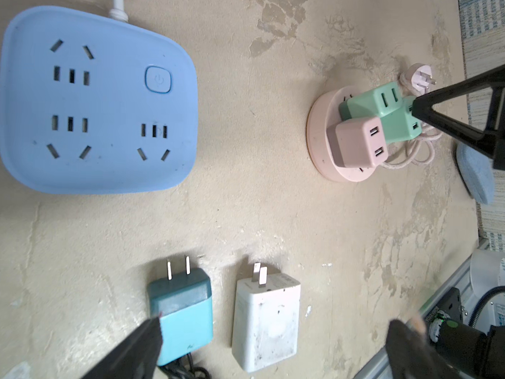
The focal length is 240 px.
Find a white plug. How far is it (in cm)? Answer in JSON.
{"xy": [267, 295], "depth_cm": 20.0}
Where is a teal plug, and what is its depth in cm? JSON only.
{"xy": [178, 294], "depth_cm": 16.6}
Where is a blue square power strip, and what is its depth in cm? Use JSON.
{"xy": [98, 111], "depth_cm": 13.2}
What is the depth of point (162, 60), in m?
0.15
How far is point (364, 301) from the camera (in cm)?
32.7
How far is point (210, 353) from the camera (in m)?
0.21
